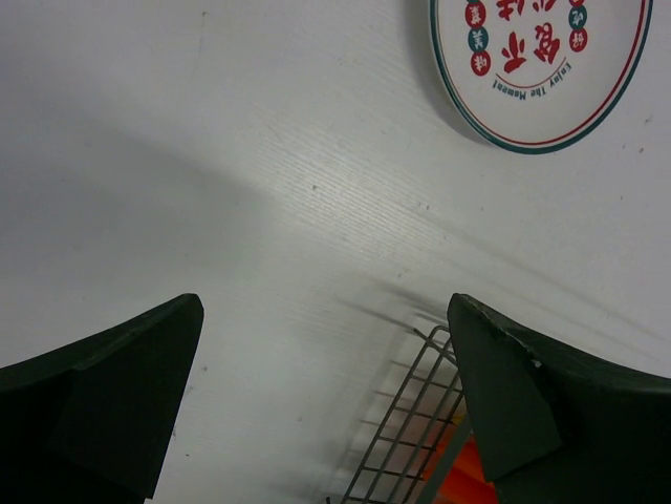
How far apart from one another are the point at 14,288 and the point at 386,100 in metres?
0.267

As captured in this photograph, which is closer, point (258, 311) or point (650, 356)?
point (258, 311)

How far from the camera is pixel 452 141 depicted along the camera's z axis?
31.2 centimetres

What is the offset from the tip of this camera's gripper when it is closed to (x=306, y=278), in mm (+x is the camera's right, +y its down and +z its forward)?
(-16, 2, 152)

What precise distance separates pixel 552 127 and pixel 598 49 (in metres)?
0.079

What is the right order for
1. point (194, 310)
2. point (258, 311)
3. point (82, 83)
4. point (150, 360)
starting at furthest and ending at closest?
1. point (258, 311)
2. point (82, 83)
3. point (194, 310)
4. point (150, 360)

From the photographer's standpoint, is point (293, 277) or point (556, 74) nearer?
point (293, 277)

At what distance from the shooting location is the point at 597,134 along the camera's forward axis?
1.174ft

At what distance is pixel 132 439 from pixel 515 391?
0.304 ft

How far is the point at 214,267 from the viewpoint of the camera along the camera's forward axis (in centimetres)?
27.6

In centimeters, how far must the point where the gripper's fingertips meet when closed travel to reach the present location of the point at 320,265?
15.3

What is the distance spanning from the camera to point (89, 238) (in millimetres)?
248

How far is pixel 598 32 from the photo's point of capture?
327mm

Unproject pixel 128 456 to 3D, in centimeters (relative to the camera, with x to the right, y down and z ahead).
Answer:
(-5.0, 4.9, 9.6)

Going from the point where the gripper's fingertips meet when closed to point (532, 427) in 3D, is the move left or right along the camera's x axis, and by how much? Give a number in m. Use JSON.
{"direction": "right", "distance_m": 0.047}

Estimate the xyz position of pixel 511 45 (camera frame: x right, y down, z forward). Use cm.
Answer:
(13.2, -15.7, 30.4)

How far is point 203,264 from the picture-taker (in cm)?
27.4

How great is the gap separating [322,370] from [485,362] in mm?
230

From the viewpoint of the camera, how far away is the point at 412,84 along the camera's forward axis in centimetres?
29.0

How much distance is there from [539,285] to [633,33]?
0.728ft

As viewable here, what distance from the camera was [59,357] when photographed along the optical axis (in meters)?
0.085

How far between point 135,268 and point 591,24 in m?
0.392

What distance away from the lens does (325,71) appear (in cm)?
26.8

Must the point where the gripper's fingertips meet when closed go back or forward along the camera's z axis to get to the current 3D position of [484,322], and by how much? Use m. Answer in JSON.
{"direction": "back", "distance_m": 0.037}

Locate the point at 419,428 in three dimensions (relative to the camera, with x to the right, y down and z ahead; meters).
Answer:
(0.077, 0.162, 0.372)

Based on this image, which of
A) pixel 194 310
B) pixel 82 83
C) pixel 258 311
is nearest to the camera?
pixel 194 310

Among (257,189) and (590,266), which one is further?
(590,266)
